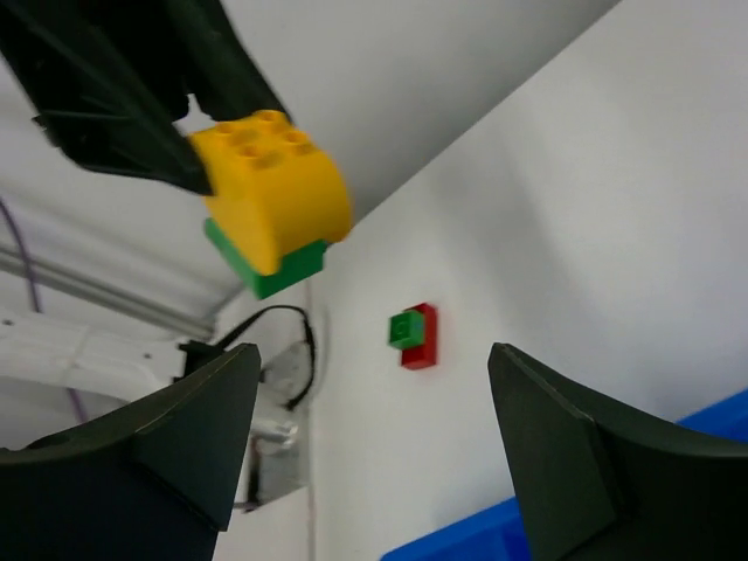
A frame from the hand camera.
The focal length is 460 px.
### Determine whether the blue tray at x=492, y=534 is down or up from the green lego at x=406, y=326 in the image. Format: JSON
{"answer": "down"}

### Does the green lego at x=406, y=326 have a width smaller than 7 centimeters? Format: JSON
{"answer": true}

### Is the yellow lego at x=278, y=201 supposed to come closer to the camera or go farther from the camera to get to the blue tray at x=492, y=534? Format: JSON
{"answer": "farther"}

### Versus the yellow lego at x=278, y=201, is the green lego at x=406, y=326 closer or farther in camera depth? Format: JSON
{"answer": "farther"}

